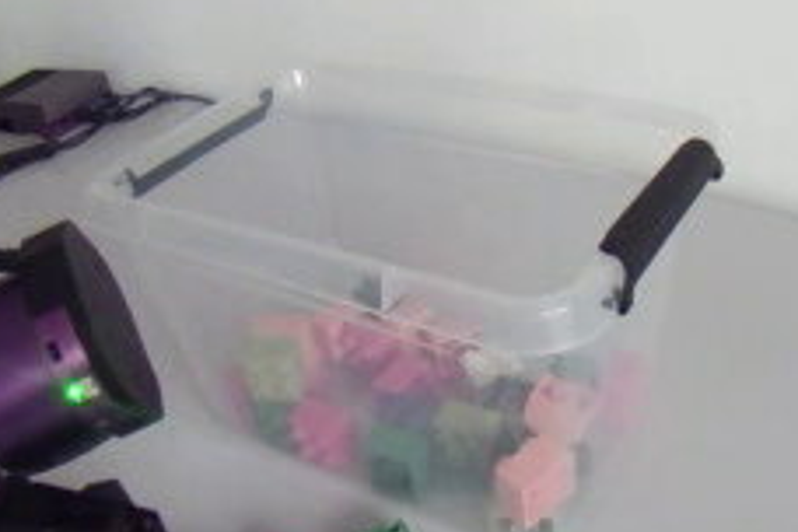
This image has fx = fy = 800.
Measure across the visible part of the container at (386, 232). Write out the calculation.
True span ~ 22.9 cm
Edge pixels: (311, 464), (440, 79)
Span in pixels = sqrt((440 - 311)**2 + (464 - 79)**2) = 406 px
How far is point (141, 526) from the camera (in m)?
0.25
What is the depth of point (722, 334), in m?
0.52
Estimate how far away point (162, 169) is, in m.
0.41
